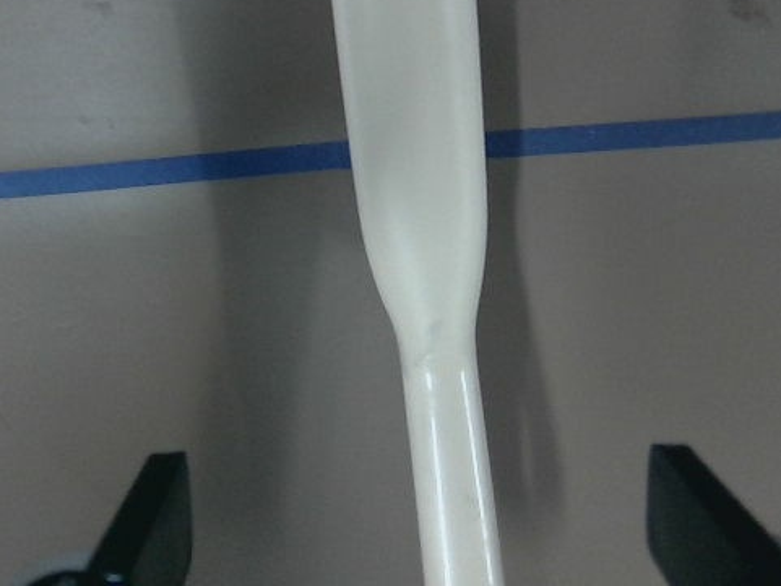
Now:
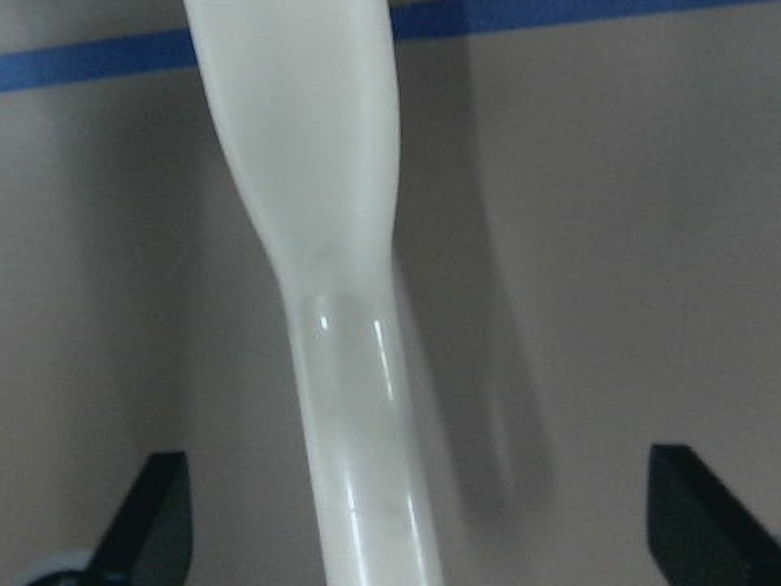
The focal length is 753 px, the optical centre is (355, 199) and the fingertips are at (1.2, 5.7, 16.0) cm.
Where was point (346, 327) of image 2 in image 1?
[444, 377]
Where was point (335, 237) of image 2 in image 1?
[440, 317]
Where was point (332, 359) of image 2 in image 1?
[433, 398]
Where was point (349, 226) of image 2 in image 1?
[451, 309]
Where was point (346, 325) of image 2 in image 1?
[444, 376]
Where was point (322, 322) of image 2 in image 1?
[428, 372]
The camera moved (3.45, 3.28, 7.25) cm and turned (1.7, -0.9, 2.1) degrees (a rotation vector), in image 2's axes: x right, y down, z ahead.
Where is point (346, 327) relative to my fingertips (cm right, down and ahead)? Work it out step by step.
In image 1: (444, 377)
Lens distortion: small
With the camera's turn undone = (444, 377) rotated by (-1.7, 0.9, -2.1) degrees = (464, 398)
Parallax in x = 464 − 346 = 118 px
Pixels from centre = 464 − 355 = 109 px
Depth = (focal length × move right − pixels from centre × move ahead) / parallax = (753 × 3.45 − 109 × 7.25) / 118 = (2597.85 − 790.25) / 118 = 1807.6 / 118 = 15.3 cm
Right of the camera = (x − centre x) × depth / focal length = (346 − 355) × 15.3 / 753 = -0.2 cm
Down from the camera = (y − centre y) × depth / focal length = (327 − 199) × 15.3 / 753 = 2.6 cm
From the fingertips = (right, down, depth) − fingertips = (-0.2, 2.6, 15.3) − (1.2, 5.7, 16.0) = (-1.4, -3.1, -0.7) cm
Would closing now pinch that exact spot? no
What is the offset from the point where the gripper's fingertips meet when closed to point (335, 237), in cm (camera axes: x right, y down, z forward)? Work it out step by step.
In image 1: (440, 317)
Lens distortion: small
With the camera's turn undone = (440, 317) rotated by (-1.7, 0.9, -2.1) degrees = (457, 337)
Parallax in x = 457 − 335 = 122 px
Pixels from centre = 457 − 355 = 102 px
Depth = (focal length × move right − pixels from centre × move ahead) / parallax = (753 × 3.45 − 102 × 7.25) / 122 = (2597.85 − 739.5) / 122 = 1858.35 / 122 = 15.2 cm
Right of the camera = (x − centre x) × depth / focal length = (335 − 355) × 15.2 / 753 = -0.4 cm
Down from the camera = (y − centre y) × depth / focal length = (237 − 199) × 15.2 / 753 = 0.8 cm
From the fingertips = (right, down, depth) − fingertips = (-0.4, 0.8, 15.2) − (1.2, 5.7, 16.0) = (-1.6, -4.9, -0.8) cm
Would closing now pinch that exact spot? no
